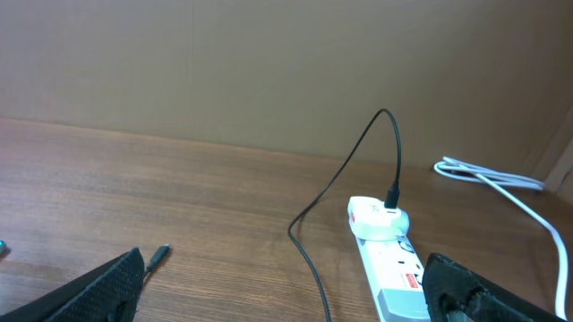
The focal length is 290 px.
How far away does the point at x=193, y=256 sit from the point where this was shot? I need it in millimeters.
338 mm.
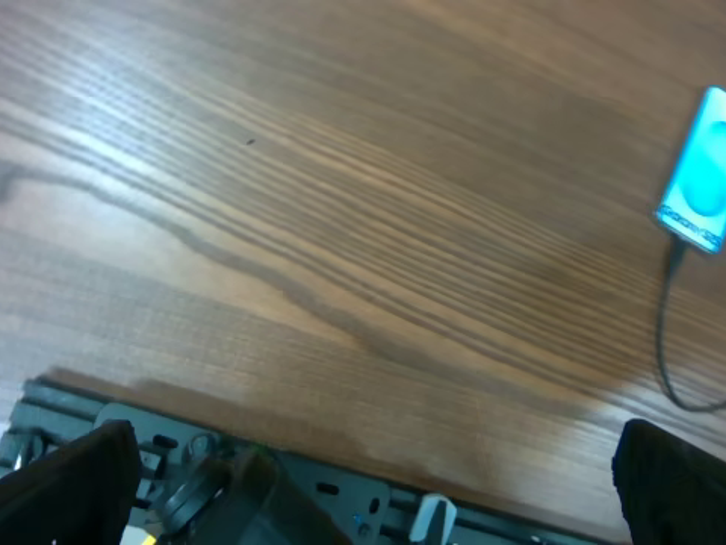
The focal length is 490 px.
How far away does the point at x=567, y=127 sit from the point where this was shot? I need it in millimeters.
413 mm.
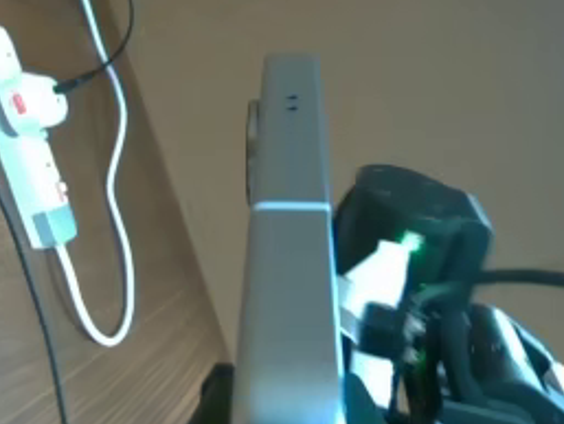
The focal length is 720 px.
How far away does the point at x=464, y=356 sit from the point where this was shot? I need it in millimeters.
348 mm.
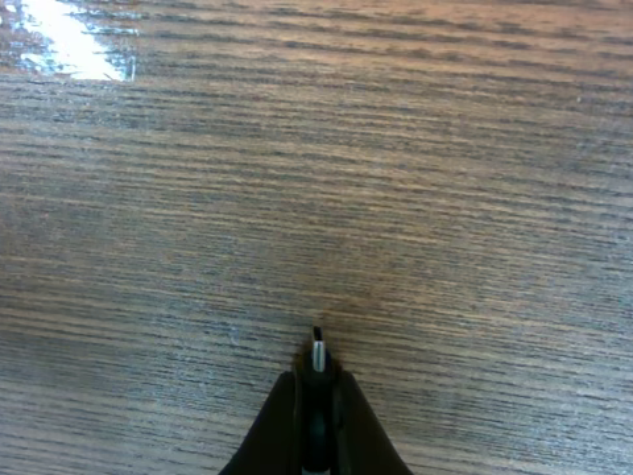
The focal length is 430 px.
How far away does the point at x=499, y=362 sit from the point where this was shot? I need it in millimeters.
91 mm.
